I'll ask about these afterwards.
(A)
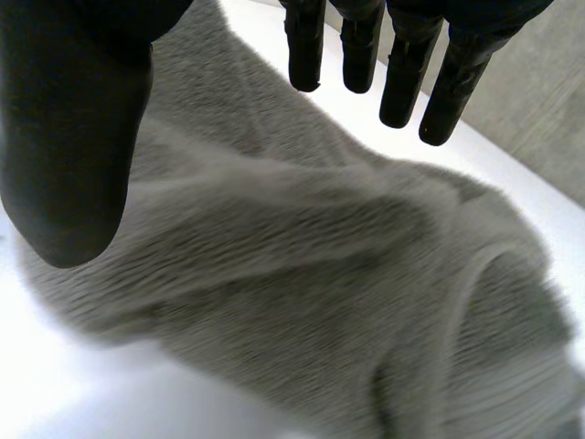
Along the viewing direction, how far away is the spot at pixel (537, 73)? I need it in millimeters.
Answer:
555 mm.
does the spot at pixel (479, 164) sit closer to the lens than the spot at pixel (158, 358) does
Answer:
No.
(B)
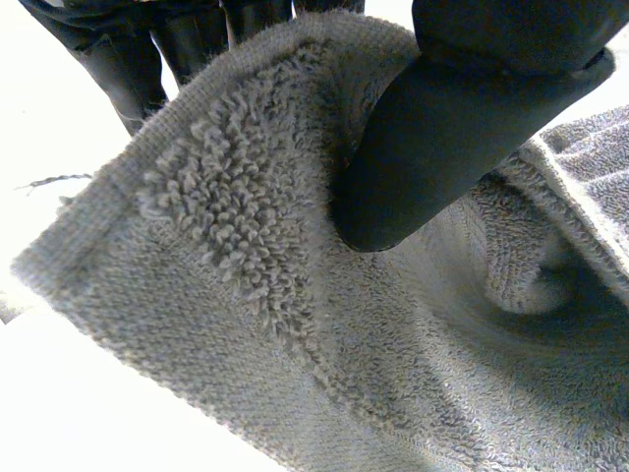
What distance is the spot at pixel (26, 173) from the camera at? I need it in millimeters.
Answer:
554 mm.
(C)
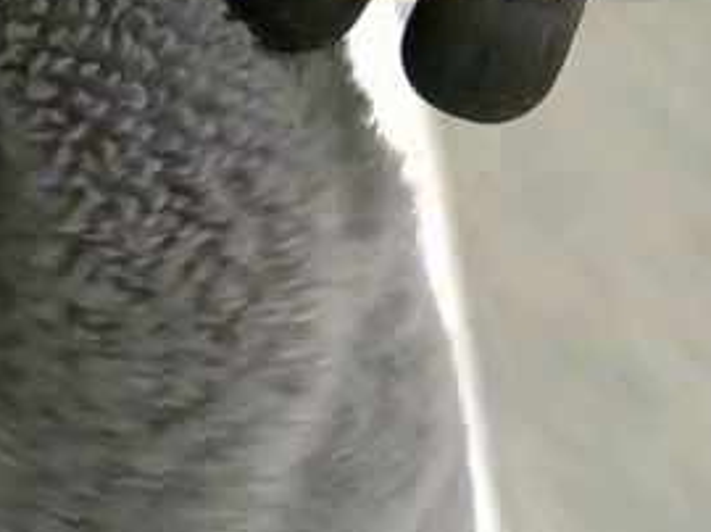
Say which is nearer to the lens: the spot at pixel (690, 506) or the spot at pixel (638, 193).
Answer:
The spot at pixel (690, 506).
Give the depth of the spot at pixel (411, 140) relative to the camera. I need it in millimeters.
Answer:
784 mm.
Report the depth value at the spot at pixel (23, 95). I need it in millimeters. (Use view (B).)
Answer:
529 mm.
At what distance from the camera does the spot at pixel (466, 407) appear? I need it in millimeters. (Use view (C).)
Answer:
734 mm.
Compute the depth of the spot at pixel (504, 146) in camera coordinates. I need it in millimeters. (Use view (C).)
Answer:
821 mm.
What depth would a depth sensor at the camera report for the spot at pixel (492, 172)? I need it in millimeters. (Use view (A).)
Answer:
544 mm.
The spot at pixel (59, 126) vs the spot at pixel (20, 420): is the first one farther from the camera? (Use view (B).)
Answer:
Yes.
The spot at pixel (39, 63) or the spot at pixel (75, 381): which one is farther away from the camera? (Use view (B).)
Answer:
The spot at pixel (39, 63).
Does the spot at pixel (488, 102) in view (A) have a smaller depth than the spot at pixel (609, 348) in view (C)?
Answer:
Yes.
